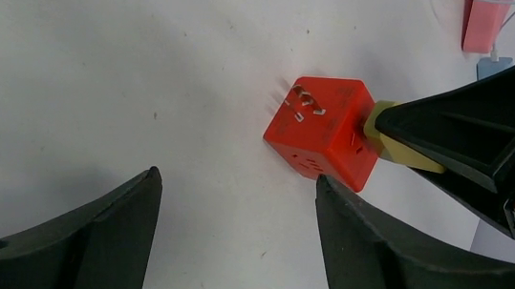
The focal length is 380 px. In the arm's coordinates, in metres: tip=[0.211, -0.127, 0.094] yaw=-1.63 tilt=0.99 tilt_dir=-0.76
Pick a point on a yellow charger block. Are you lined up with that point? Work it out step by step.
Yellow charger block: pixel (389, 148)
Spot straight below the gripper: (135, 145)
Offset right in the picture ≈ 0.122 m
Offset up in the picture ≈ -0.005 m
Picture right, in the arm's axes = (cos(yaw), sin(yaw)) = (cos(-1.63), sin(-1.63)) = (-0.059, -0.998)
Picture up, in the arm's axes = (-sin(yaw), cos(yaw)) = (0.998, -0.059)
Move = offset right × picture right + offset up × picture up = 0.122 × (-0.059, -0.998) + (-0.005) × (0.998, -0.059) = (-0.012, -0.121) m
New position = tip + move = (0.211, -0.127) + (-0.012, -0.121) = (0.199, -0.248) m
Distance to move = √((-0.012)² + (-0.121)²) = 0.122 m
Lined up (within 0.02 m)? 0.122 ≥ 0.02, so no
